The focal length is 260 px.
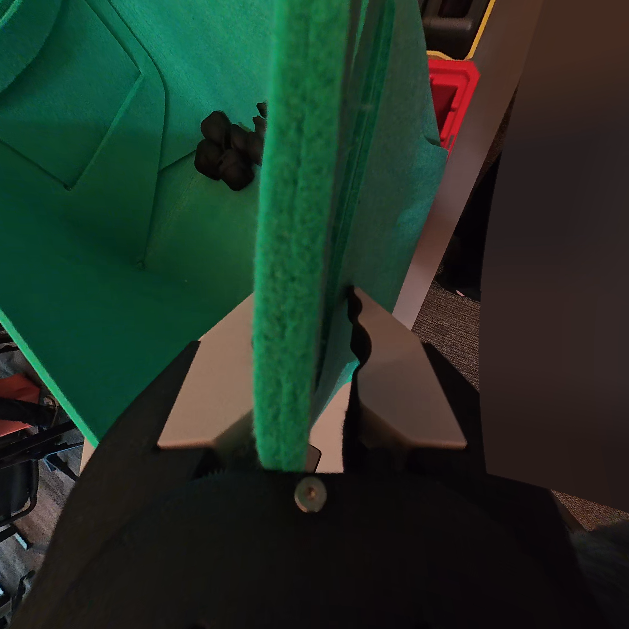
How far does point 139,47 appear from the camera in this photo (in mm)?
334

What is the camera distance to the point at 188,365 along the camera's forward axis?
84 millimetres

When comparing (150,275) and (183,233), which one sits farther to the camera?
(183,233)

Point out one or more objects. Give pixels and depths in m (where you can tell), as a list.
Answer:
- red plastic bin (452, 92): 0.298 m
- flat green felt panel (102, 238): 0.359 m
- dark panel (561, 238)

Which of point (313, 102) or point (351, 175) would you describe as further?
point (351, 175)

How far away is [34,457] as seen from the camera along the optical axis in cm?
164.5

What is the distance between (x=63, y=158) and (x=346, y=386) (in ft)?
1.63

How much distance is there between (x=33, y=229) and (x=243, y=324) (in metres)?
0.27

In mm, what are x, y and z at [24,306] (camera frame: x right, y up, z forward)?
(-152, 4, 138)

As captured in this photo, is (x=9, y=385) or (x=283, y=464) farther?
(x=9, y=385)

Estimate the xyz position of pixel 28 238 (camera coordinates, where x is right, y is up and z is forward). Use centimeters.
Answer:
(-23.1, 6.1, 21.3)

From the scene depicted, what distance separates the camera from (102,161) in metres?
0.33

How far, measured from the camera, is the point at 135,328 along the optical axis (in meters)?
0.19

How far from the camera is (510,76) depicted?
34.9 cm

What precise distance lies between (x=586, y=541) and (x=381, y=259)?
33.7 cm

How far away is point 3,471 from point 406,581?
267.0 centimetres

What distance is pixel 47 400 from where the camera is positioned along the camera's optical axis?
7.404 feet

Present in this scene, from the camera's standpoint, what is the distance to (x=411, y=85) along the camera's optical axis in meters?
0.14
